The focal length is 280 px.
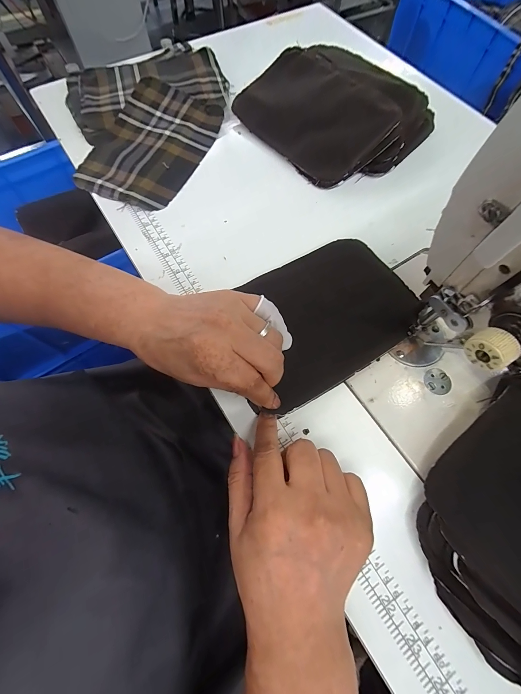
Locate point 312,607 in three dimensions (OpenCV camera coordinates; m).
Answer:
(0.030, 0.151, 0.164)

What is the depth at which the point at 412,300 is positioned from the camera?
0.286 meters

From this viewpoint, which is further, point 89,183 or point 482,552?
point 89,183

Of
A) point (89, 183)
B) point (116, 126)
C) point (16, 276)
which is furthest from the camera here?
point (116, 126)

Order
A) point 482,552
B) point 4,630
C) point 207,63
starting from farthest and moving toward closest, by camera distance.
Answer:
point 207,63
point 482,552
point 4,630

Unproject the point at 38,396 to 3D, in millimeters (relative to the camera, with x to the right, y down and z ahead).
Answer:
(-166, 37, 211)

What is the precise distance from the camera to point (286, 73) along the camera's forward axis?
1.223ft

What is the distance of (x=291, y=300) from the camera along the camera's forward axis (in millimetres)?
274

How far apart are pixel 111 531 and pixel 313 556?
0.457 ft

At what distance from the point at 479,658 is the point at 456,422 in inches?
6.04

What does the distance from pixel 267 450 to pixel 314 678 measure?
12.0 cm

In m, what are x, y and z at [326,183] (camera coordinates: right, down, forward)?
(0.082, -0.203, 0.351)

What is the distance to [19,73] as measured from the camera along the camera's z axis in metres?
1.680

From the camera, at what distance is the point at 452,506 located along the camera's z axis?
0.667ft

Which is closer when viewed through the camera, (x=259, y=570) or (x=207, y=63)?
(x=259, y=570)

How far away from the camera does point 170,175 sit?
0.347 meters

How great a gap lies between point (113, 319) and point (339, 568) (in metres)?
0.224

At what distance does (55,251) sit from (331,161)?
32.1 centimetres

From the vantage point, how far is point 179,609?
20.8cm

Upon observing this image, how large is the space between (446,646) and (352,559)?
0.337 ft

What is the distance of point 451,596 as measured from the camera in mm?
191

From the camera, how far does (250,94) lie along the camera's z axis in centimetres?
38.5

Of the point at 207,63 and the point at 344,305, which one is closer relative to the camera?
the point at 344,305
